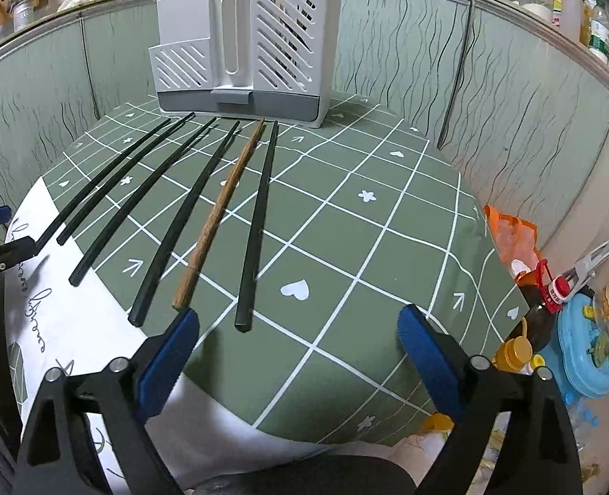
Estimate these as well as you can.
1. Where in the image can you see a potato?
I can't tell, because I don't see any potato.
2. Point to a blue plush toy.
I'd need a view that shows the blue plush toy, and this one doesn't.
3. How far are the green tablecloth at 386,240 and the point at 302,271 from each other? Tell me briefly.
About 0.062 m apart.
